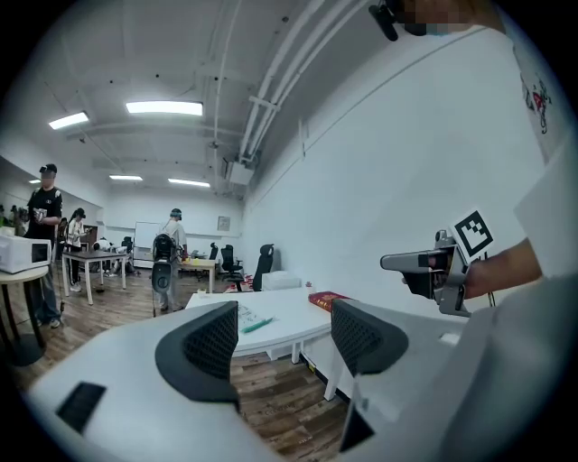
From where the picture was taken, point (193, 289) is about 2.85 metres away.
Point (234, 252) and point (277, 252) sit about 3.78 metres from each other.
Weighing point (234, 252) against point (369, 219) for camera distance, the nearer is point (369, 219).
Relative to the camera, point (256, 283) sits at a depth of 1.71 metres.
